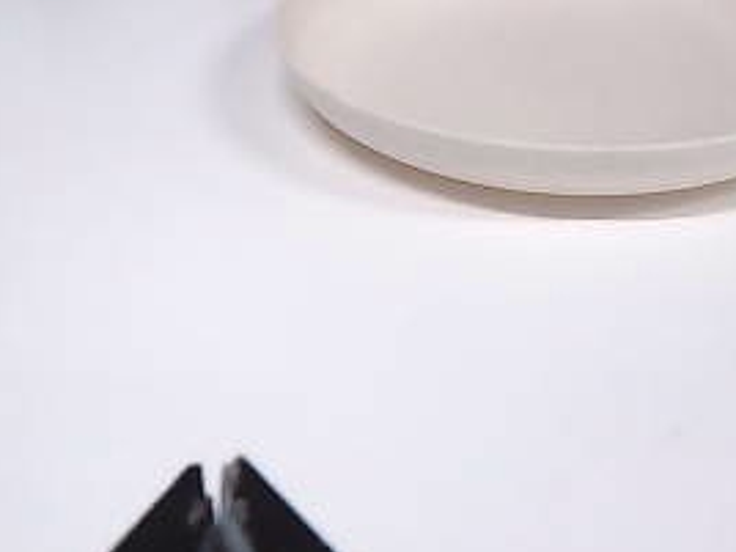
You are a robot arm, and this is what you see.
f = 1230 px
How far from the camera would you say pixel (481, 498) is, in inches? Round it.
~11 in
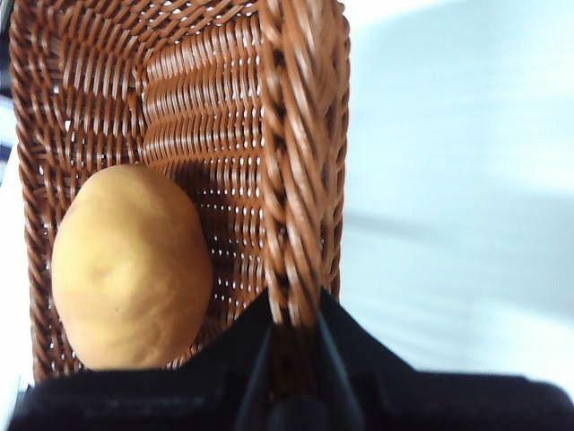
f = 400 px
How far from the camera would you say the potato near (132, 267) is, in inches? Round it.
~6 in
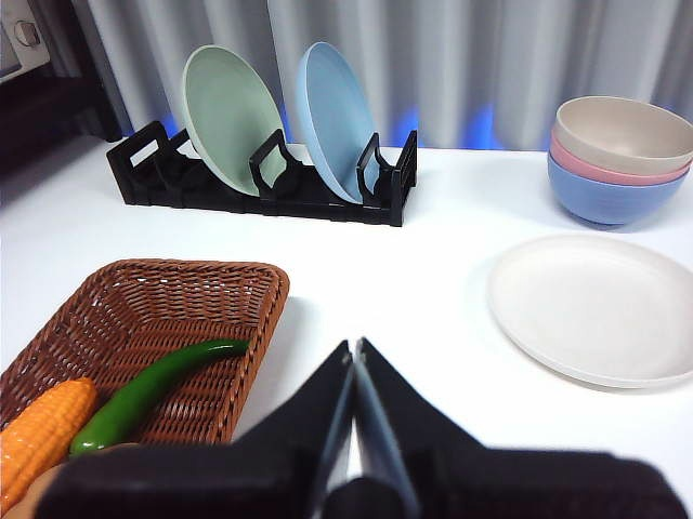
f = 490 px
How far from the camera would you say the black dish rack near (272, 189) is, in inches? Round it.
~26 in
